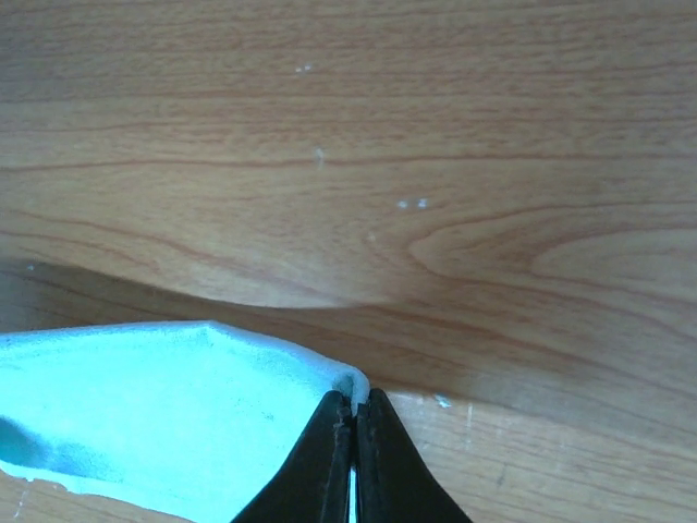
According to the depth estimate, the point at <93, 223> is 12 centimetres from the camera.
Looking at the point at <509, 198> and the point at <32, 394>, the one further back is the point at <32, 394>.
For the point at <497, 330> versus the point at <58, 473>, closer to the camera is the point at <497, 330>.
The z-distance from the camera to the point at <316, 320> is 11 centimetres.
